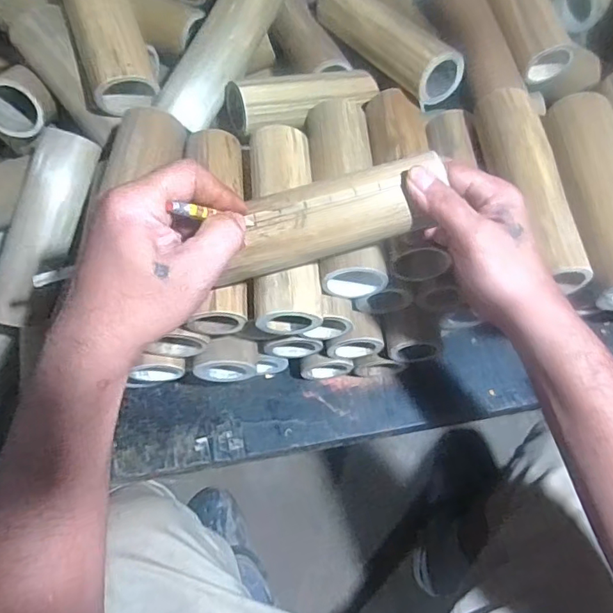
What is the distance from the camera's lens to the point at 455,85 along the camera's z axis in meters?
0.459

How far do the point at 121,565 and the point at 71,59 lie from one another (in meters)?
0.481

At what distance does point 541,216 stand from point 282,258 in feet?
0.636

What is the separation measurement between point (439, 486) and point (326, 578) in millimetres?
264

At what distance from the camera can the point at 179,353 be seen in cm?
47.2

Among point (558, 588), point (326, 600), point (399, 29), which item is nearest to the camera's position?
point (399, 29)

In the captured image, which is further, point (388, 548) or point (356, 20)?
point (388, 548)

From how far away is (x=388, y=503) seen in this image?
97.0cm

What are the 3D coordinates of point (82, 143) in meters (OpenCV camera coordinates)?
(-0.204, -0.152, 0.488)

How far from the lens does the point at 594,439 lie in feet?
1.025

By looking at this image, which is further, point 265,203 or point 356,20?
point 356,20

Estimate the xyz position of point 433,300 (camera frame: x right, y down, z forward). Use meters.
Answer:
(0.118, -0.006, 0.464)

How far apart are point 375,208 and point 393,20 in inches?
9.12

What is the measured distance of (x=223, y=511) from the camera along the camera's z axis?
0.947m

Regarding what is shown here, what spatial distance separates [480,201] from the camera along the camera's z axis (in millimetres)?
328

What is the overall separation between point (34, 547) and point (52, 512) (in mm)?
16

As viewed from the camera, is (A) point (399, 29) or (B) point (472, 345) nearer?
(A) point (399, 29)

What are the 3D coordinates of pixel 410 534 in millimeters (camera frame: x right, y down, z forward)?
(192, 413, 937)

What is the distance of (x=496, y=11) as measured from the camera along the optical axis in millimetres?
470

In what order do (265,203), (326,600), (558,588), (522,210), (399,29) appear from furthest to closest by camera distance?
(326,600) → (558,588) → (399,29) → (265,203) → (522,210)

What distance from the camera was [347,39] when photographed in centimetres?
50.8

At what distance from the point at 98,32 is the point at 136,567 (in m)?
0.492

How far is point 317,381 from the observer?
55.2 cm
